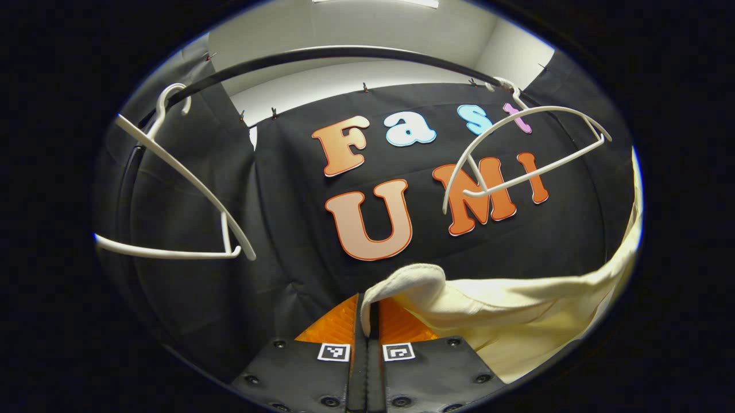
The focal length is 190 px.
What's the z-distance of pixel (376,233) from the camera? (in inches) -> Its depth is about 26.4 inches.
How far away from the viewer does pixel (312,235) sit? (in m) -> Close to 0.723 meters.
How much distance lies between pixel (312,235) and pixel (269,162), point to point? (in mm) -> They're about 464 millimeters apart.
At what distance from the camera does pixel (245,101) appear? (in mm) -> Roughly 1059 millimeters.
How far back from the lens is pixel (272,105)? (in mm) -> Roughly 1032 millimeters from the viewpoint.
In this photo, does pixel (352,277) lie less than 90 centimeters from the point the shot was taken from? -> yes
